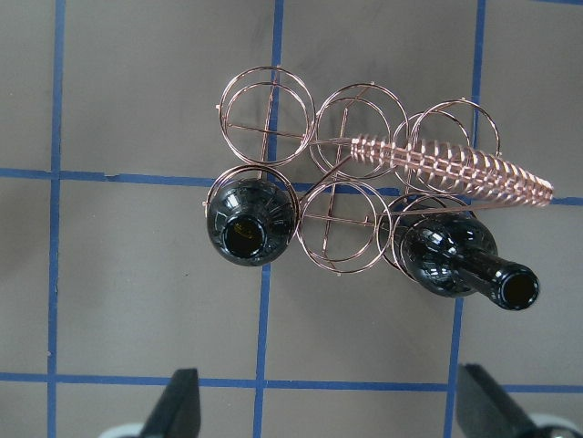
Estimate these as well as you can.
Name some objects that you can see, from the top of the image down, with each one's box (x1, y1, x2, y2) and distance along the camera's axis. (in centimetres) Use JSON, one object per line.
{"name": "dark glass bottle", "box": [207, 179, 296, 266], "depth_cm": 24.1}
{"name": "dark glass bottle", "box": [394, 214, 539, 310], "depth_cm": 32.6}

